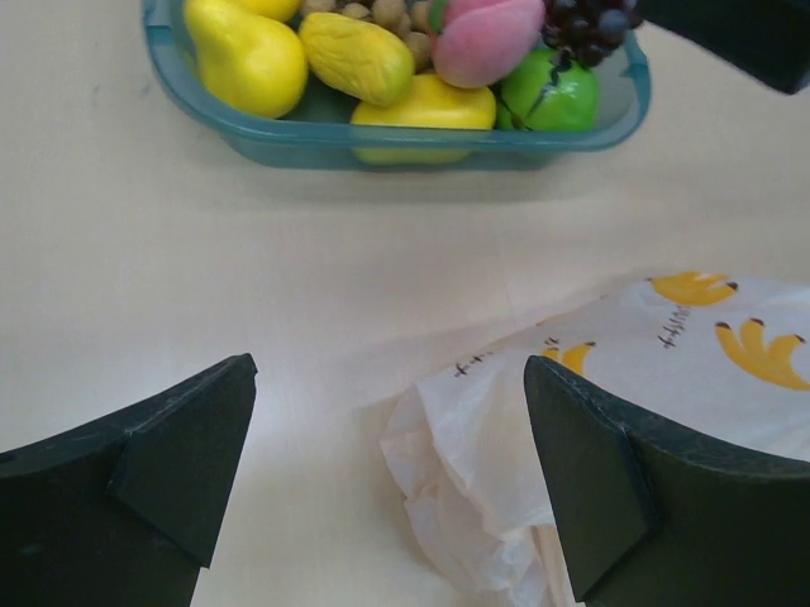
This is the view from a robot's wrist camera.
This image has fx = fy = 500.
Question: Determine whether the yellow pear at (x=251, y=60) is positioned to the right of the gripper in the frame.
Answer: no

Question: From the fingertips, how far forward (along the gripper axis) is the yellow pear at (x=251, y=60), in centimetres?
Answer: 24.7 cm

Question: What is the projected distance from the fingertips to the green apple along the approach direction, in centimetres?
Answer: 27.1 cm

